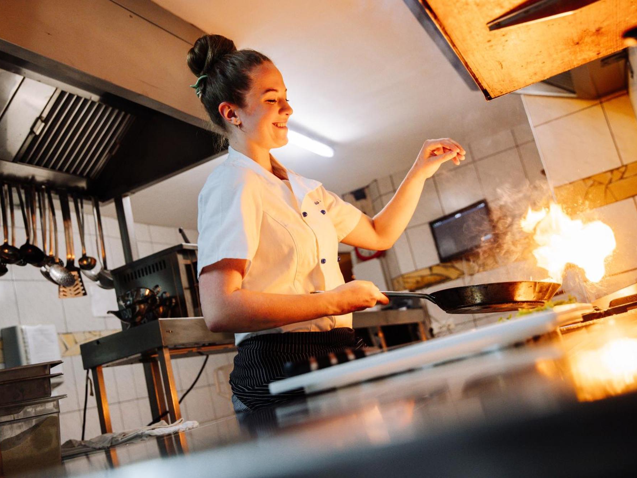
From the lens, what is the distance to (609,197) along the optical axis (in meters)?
3.04

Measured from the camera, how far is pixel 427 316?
17.1ft

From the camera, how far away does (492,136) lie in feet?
16.1

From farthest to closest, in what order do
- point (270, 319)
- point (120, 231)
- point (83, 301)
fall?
point (83, 301) > point (120, 231) > point (270, 319)

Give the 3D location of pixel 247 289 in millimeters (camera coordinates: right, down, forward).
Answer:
(-116, 83, 927)

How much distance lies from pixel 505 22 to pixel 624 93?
261 centimetres

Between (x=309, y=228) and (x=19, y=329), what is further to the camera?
(x=19, y=329)

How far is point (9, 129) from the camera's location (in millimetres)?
1914

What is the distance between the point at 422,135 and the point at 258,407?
3.89 metres

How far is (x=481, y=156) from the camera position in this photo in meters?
4.92

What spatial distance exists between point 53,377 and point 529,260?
3.85 metres

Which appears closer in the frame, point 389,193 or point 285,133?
point 285,133

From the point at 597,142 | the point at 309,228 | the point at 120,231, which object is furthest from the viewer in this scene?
the point at 597,142

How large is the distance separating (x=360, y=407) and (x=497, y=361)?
10 centimetres

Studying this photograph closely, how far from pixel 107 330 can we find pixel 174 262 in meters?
2.44

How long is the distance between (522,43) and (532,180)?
13.0 feet

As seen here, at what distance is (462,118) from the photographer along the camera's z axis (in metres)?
4.46

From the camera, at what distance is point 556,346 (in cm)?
36

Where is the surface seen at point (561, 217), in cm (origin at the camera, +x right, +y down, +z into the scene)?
(130, -12, 307)

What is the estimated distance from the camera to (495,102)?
4199 mm

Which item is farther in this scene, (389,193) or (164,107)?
(389,193)

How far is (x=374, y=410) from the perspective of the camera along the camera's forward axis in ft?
0.88

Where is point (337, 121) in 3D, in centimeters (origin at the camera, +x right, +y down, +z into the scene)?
(13, -82, 397)
